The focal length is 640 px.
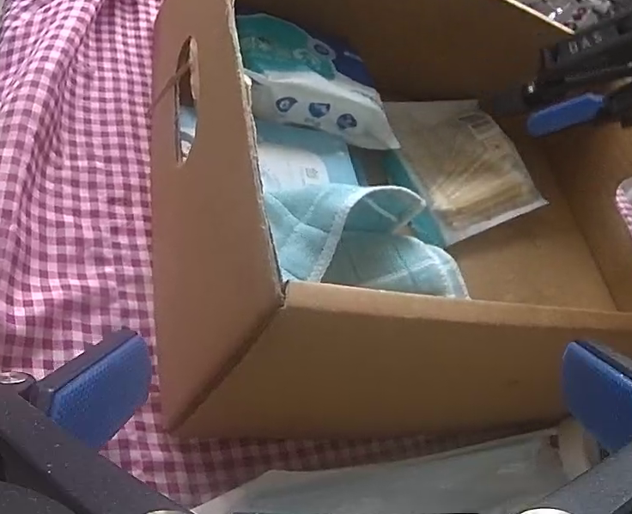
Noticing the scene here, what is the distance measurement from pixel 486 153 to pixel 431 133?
0.04 m

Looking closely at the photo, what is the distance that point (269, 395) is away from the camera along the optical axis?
0.22 metres

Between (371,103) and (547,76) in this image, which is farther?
(371,103)

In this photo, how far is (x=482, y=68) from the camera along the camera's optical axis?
0.47 meters

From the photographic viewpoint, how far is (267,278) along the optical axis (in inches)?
6.95

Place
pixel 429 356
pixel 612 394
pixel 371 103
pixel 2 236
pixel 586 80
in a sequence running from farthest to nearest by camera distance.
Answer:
pixel 371 103
pixel 586 80
pixel 2 236
pixel 429 356
pixel 612 394

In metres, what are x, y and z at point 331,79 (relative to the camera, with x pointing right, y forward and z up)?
(0.009, 0.363, 0.102)

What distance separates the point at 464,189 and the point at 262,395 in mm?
244

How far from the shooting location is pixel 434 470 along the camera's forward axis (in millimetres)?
285

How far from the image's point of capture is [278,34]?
1.217 feet

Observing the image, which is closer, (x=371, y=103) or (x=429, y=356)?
(x=429, y=356)

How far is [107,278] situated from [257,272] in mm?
117

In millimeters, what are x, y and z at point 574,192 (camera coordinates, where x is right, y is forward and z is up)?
(214, 503, 51)

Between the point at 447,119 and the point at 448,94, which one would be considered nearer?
the point at 447,119

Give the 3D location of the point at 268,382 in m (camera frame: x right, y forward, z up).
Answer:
(-0.016, 0.209, -0.041)

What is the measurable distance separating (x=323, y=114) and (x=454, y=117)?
134 millimetres

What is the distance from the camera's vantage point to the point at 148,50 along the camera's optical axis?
1.213ft

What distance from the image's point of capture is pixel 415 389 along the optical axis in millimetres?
243

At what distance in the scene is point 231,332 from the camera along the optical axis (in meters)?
0.19

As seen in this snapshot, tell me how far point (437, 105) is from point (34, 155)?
0.953 ft

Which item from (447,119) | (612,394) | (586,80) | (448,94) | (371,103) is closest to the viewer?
(612,394)

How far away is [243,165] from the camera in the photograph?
7.98 inches

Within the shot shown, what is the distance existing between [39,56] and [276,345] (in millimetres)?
197
